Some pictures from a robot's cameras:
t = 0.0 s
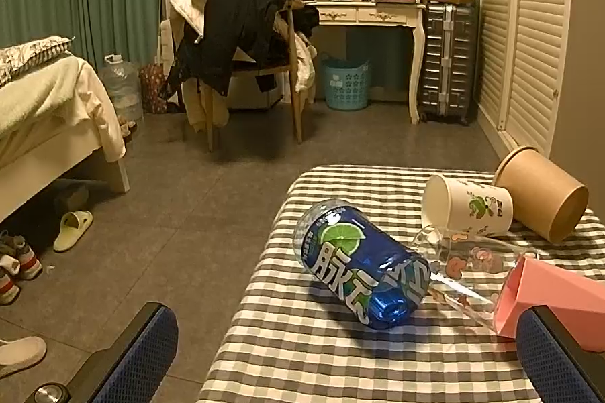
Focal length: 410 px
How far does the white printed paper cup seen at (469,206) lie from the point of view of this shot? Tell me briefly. It's 393 millimetres away.
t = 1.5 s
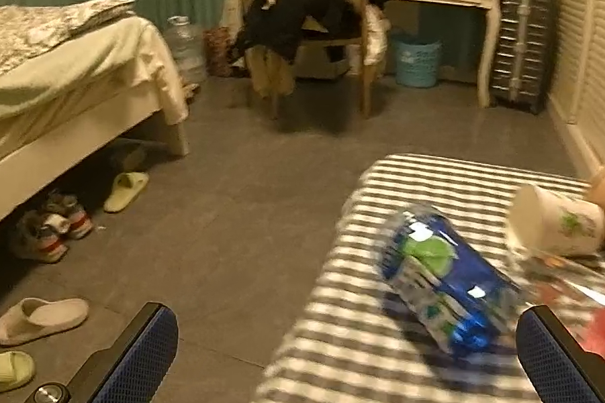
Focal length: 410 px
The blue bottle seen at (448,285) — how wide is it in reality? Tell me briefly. Close to 63 millimetres.
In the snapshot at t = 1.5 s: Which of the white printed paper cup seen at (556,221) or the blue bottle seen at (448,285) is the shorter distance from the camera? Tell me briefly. the blue bottle
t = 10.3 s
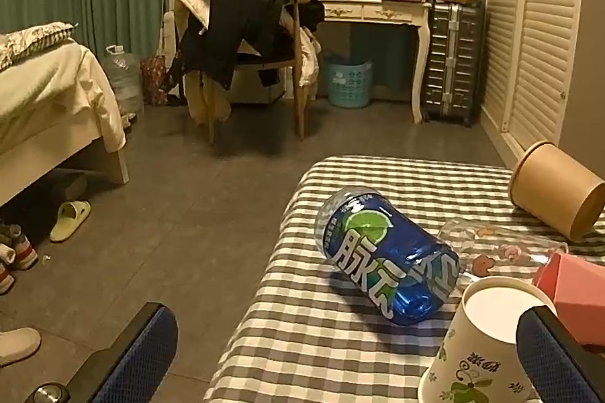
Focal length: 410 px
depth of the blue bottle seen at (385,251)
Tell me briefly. It's 279 millimetres away.
